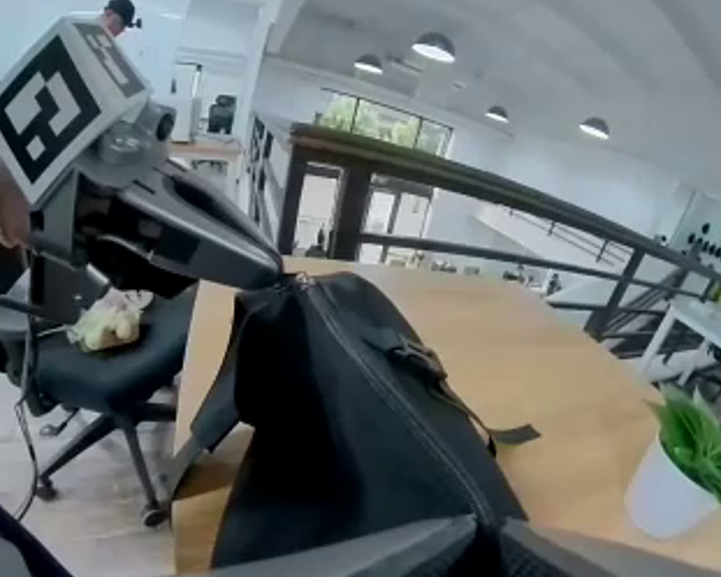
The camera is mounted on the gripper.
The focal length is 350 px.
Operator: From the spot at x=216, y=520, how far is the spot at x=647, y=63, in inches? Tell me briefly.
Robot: Around 239.1 inches, point to point.
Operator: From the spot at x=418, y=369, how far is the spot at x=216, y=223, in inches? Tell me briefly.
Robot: Around 6.3 inches, point to point.
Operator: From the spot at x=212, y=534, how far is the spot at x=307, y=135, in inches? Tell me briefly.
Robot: Around 29.4 inches, point to point.
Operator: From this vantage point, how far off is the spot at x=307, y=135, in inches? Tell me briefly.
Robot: Maybe 30.9 inches.
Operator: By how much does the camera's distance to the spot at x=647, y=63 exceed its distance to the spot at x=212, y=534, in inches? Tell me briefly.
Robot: 127.0 inches, approximately.
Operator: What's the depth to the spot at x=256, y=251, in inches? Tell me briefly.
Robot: Around 9.0 inches.
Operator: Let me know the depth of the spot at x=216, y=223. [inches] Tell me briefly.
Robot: I'd say 8.7 inches.
